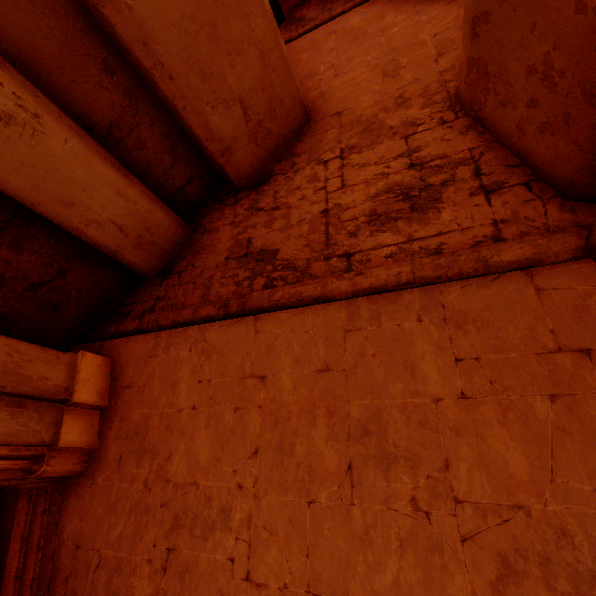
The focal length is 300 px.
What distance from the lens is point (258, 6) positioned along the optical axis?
3883mm

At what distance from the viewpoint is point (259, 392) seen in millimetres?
3352

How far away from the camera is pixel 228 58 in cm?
395

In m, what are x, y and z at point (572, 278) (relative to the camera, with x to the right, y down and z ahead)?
(2.40, -0.17, 2.61)

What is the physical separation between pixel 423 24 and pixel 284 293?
5424 millimetres

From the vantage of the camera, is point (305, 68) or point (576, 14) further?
point (305, 68)

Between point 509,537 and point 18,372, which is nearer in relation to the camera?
point 509,537

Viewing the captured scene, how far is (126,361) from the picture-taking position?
4.46 meters

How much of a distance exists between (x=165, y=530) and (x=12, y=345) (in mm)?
2775

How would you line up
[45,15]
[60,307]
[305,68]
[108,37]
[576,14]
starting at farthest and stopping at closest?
[305,68], [60,307], [108,37], [45,15], [576,14]

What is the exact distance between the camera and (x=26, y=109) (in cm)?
320

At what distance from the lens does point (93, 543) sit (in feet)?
11.0

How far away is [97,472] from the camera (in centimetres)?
378

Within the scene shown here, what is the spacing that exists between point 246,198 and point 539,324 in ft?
14.1

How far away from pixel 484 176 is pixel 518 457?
287cm

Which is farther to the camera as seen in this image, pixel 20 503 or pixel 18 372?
pixel 20 503

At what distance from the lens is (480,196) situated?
331 cm

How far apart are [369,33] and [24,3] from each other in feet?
17.7

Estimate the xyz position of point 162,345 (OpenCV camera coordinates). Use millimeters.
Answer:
(-1956, 692, 4301)

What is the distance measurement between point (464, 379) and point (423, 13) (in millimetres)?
6439

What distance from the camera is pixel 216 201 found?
536cm

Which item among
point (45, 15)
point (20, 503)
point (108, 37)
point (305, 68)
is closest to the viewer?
point (45, 15)

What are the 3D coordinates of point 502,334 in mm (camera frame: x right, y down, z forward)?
(1809, 325, 2637)
